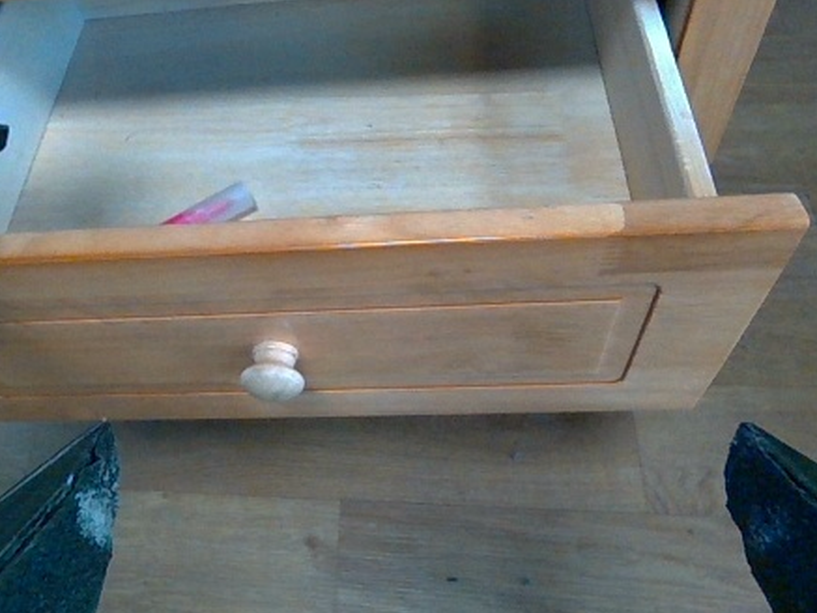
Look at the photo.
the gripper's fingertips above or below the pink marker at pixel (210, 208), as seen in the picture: below
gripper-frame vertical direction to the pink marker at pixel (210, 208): down
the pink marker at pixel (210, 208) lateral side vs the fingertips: left
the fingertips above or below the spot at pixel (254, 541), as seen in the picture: above
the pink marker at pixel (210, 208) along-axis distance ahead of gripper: 11.0in
